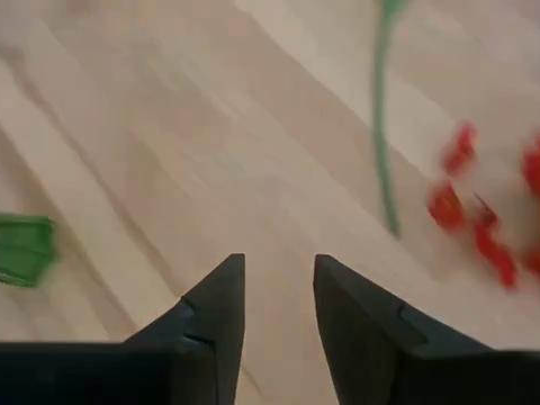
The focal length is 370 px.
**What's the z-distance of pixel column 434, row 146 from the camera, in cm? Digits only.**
27.9

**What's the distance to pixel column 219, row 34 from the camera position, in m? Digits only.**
0.322

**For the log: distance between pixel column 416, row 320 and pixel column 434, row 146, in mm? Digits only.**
239

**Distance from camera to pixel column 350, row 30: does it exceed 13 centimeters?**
Yes.

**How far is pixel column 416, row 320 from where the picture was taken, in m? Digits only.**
0.069

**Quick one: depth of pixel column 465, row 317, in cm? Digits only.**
25.3

